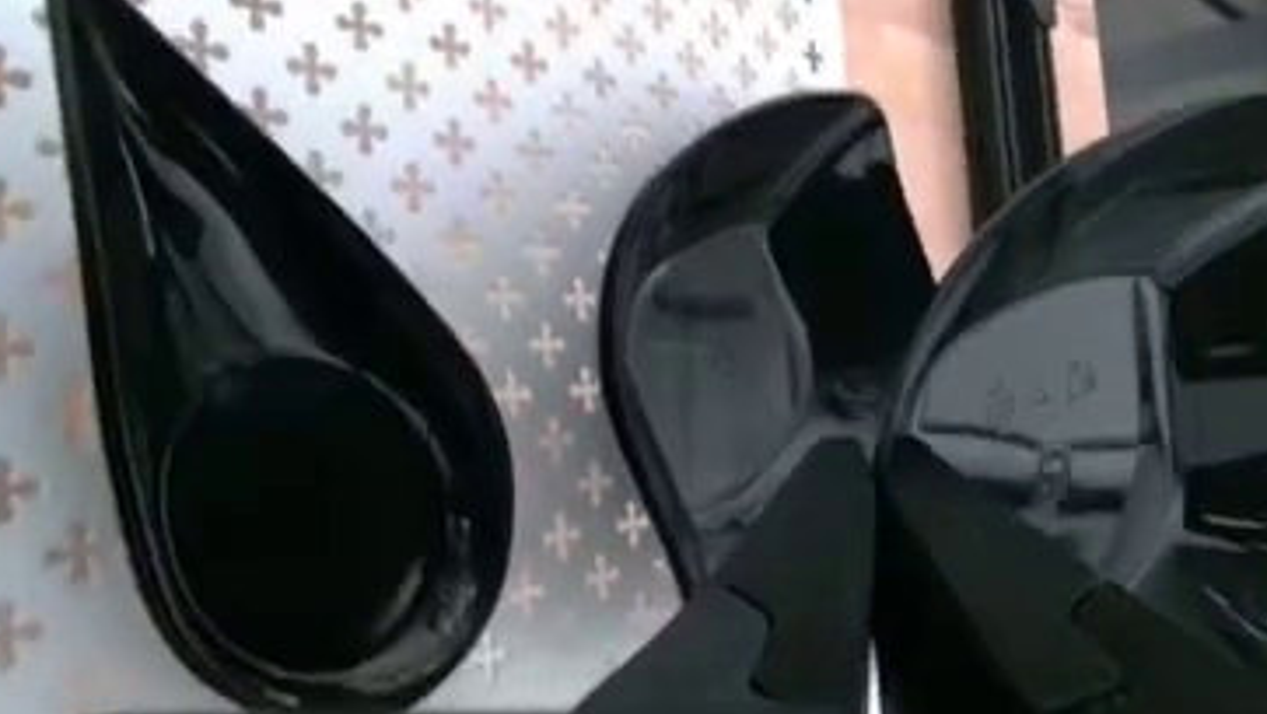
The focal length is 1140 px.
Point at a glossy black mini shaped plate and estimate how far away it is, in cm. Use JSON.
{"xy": [292, 397], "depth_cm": 13.4}
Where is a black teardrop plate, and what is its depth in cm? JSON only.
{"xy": [768, 285], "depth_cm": 19.1}
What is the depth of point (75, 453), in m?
0.131
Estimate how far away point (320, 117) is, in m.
0.160
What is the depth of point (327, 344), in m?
0.136
